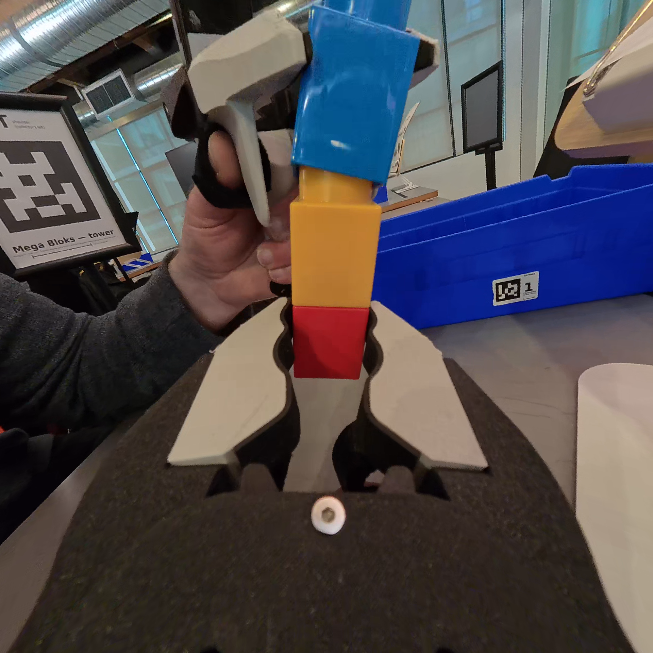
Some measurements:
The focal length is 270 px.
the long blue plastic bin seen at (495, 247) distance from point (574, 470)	18.6 centimeters
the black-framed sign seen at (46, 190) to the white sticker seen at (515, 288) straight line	83.7 centimeters
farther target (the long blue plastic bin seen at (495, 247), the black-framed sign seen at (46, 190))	The black-framed sign
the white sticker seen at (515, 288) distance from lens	27.6 centimeters
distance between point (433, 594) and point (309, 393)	24.2 centimeters
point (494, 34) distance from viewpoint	362.0 centimeters
